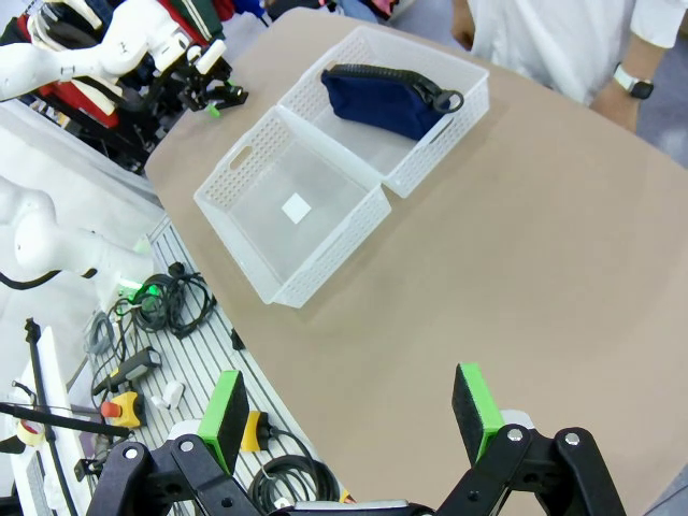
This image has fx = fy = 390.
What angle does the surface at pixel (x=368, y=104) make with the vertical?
around 15 degrees
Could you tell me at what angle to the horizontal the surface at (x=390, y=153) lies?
around 1 degree
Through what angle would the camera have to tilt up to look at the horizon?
around 55 degrees
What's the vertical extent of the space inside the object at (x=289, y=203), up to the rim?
around 7.2cm
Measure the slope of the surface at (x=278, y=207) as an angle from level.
around 1 degree
